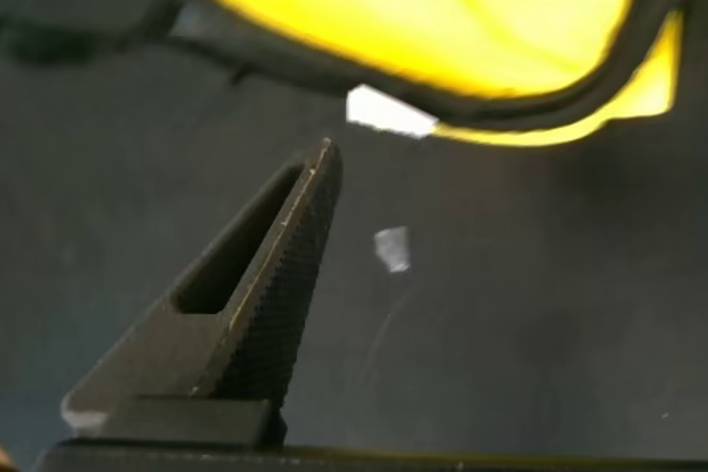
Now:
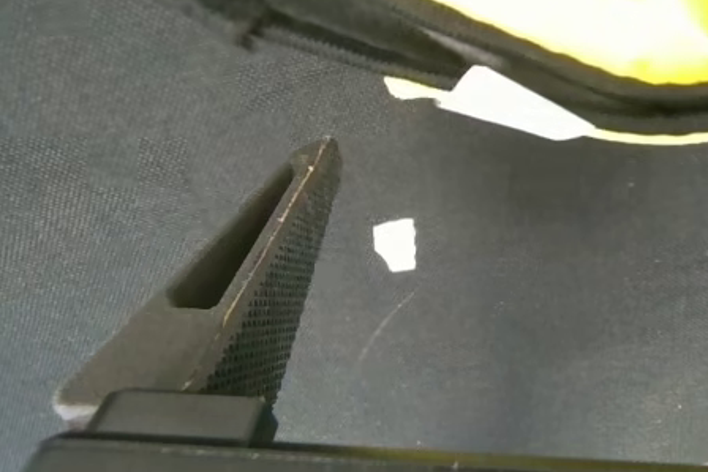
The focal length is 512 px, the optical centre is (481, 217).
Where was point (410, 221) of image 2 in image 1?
[405, 229]
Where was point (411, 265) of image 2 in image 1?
[409, 267]
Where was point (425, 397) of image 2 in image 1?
[425, 389]
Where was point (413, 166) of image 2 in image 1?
[402, 185]
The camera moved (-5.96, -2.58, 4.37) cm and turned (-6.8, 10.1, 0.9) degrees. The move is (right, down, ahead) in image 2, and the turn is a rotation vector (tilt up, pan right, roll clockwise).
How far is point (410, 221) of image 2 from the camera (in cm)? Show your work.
Match in image 1: (405, 229)
Lens distortion: small
Without the rotation = (405, 229) rotated by (6.8, -10.1, -0.9) degrees = (308, 169)
Disparity in x = 308 - 410 = -102 px
Pixels from centre = 308 - 481 = -173 px
Depth = (focal length * move right - pixels from centre * move ahead) / disparity = (512 * (-5.96) - (-173) * 4.37) / (-102) = (-3051.52 - (-756.01)) / (-102) = -2295.51 / (-102) = 22.5 cm
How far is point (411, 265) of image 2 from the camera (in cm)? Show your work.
Match in image 1: (409, 267)
Lens distortion: small
Without the rotation = (409, 267) rotated by (6.8, -10.1, -0.9) degrees = (314, 209)
Disparity in x = 314 - 411 = -97 px
Pixels from centre = 314 - 481 = -167 px
Depth = (focal length * move right - pixels from centre * move ahead) / disparity = (512 * (-5.96) - (-167) * 4.37) / (-97) = (-3051.52 - (-729.79)) / (-97) = -2321.73 / (-97) = 23.9 cm
